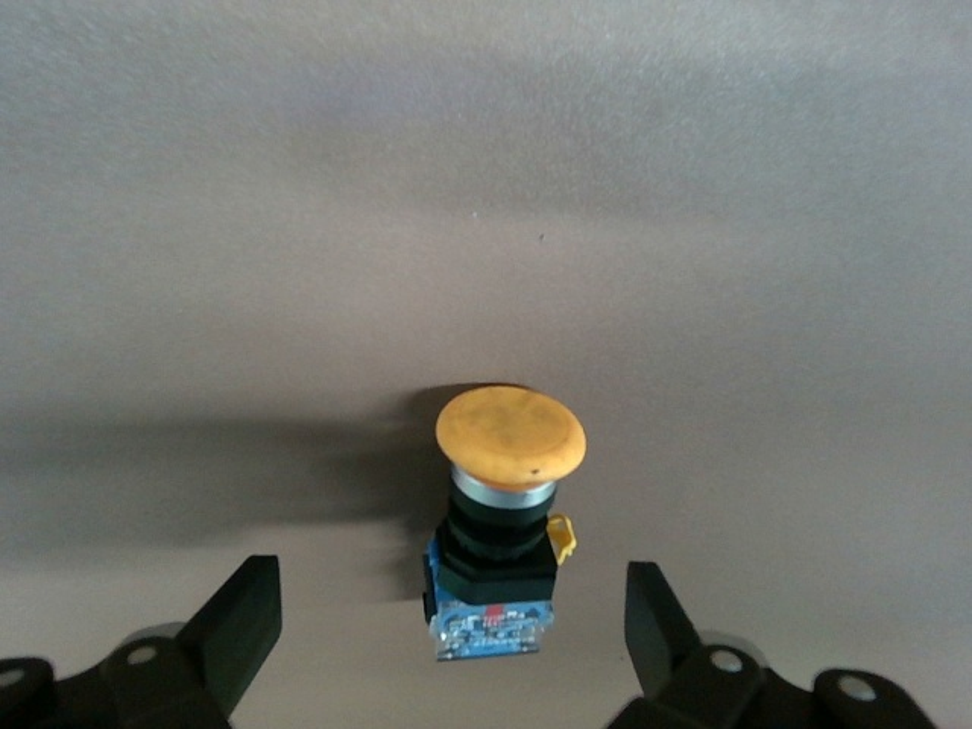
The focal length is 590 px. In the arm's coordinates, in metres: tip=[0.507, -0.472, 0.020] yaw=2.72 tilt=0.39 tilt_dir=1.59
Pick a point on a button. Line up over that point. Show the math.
Button: at (498, 536)
Spot straight below the gripper: (453, 593)
Error right in the picture ≈ 0.013 m
Error up in the picture ≈ 0.020 m
Picture right, in the arm's axes = (cos(yaw), sin(yaw)) = (cos(2.72), sin(2.72)) = (-0.912, 0.409)
Picture up, in the arm's axes = (-sin(yaw), cos(yaw)) = (-0.409, -0.912)
Move = error right · picture right + error up · picture up = 0.013 · (-0.912, 0.409) + 0.020 · (-0.409, -0.912) = (-0.020, -0.013) m
Goal = tip + move = (0.507, -0.472) + (-0.020, -0.013) = (0.487, -0.485) m
Distance to move = √((-0.020)² + (-0.013)²) = 0.024 m
Lined up already (within 0.02 m)? 0.024 ≥ 0.02, so no
